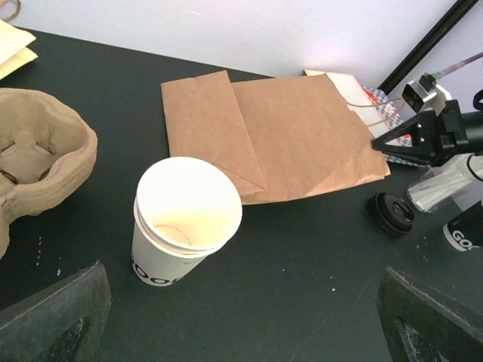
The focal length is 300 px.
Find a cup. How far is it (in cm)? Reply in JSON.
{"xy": [186, 203], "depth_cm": 27.7}
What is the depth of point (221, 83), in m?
0.505
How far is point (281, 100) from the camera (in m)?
0.503
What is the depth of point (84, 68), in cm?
46.0
